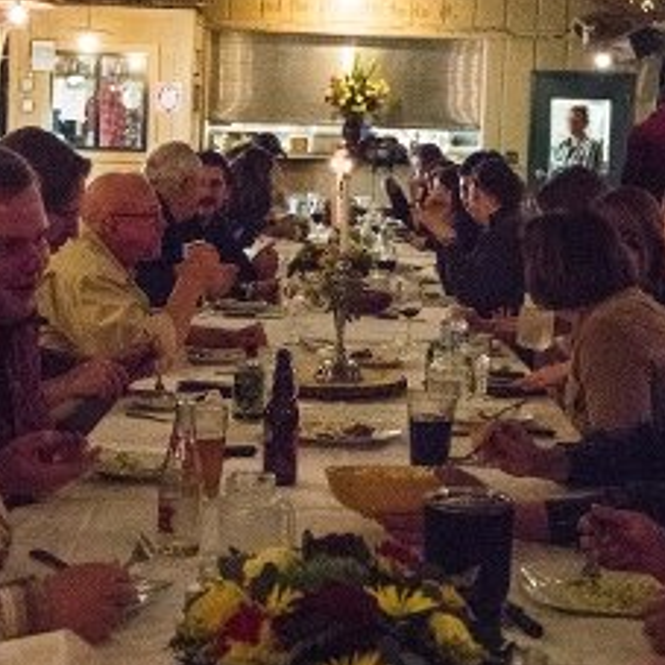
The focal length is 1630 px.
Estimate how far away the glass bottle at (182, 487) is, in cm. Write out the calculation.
Edges: (184, 399), (178, 556)
True size ≈ 24.8 cm
Size in pixels = sqrt((184 - 178)^2 + (556 - 399)^2) = 157 px
Distance from the camera = focal length * true size / size in pixels = 1630 * 24.8 / 157 = 257.5 cm
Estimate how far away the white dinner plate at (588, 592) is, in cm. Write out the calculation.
Edges: (519, 590), (655, 596)
True size ≈ 19.8 cm
Size in pixels = sqrt((655 - 519)^2 + (596 - 590)^2) = 136 px
Distance from the camera = focal length * true size / size in pixels = 1630 * 19.8 / 136 = 237.3 cm
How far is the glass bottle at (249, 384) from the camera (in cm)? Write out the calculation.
Edges: (257, 338), (256, 420)
True size ≈ 20.2 cm
Size in pixels = sqrt((257 - 256)^2 + (420 - 338)^2) = 82 px
Distance from the camera = focal length * true size / size in pixels = 1630 * 20.2 / 82 = 401.5 cm
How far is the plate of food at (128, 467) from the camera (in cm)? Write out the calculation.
Edges: (93, 464), (162, 468)
True size ≈ 13.4 cm
Size in pixels = sqrt((162 - 93)^2 + (468 - 464)^2) = 69 px
Distance from the camera = focal length * true size / size in pixels = 1630 * 13.4 / 69 = 316.6 cm
